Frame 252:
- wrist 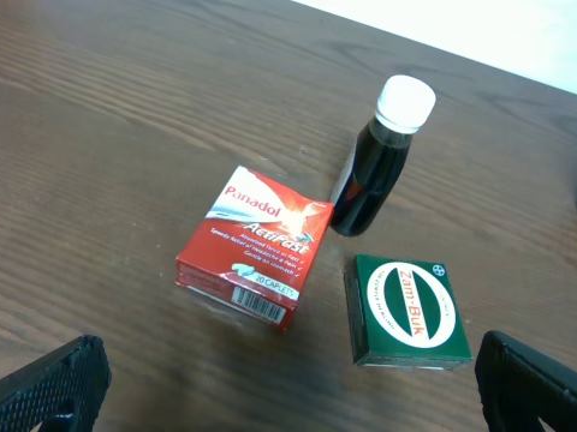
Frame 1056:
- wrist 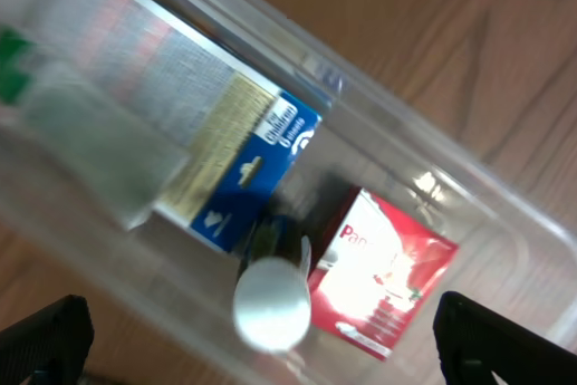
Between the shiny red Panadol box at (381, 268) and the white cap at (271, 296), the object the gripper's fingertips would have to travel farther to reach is the shiny red Panadol box.
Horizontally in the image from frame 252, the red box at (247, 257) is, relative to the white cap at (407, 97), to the left.
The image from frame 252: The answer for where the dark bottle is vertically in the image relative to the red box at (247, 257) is up.
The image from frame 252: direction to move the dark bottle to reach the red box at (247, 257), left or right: left
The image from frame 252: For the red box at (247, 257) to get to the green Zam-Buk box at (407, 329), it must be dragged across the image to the right.
